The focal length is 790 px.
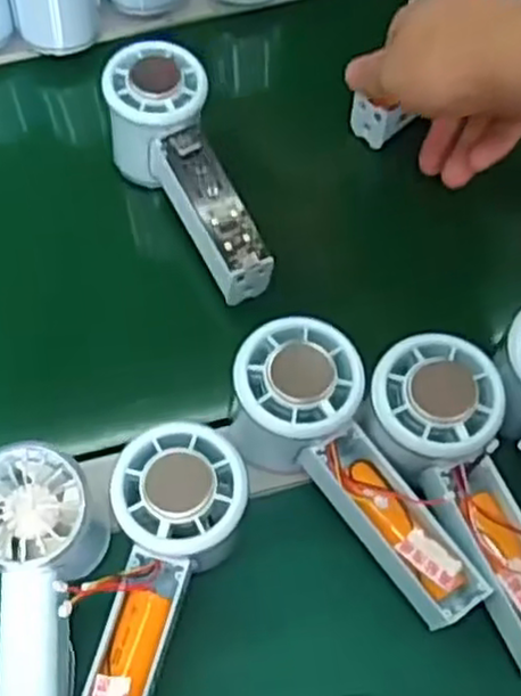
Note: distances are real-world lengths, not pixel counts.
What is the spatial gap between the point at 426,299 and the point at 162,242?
19.0cm

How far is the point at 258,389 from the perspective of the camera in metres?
0.353

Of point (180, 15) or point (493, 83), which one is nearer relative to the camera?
point (493, 83)

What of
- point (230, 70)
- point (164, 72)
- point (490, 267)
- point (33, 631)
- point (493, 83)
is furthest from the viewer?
point (230, 70)

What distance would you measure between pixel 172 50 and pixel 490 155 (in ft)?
0.615

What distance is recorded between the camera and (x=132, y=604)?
0.320 metres

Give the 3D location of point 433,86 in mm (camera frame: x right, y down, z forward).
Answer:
(80, -120, 403)

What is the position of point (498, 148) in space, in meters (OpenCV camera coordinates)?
(0.129, -0.105, 0.466)

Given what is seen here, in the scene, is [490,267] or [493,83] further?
[490,267]

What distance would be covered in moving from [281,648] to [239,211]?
22.9 centimetres

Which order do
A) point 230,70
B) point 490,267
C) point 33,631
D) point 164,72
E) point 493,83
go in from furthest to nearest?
point 230,70
point 490,267
point 164,72
point 493,83
point 33,631

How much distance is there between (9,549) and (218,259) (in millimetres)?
193

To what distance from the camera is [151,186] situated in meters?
0.490

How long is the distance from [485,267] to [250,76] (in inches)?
9.34

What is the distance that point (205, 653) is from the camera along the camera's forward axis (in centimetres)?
34.5

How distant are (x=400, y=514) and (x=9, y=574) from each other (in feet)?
0.561

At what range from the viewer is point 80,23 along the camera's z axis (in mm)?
544

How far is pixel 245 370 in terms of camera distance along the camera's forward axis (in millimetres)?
349

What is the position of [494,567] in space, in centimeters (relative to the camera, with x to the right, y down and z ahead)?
(9.9, 9.5, 33.4)

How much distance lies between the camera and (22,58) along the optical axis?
0.562 metres

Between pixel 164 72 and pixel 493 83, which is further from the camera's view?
pixel 164 72

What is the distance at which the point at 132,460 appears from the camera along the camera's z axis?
0.327 metres

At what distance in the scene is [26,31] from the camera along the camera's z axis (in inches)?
21.57
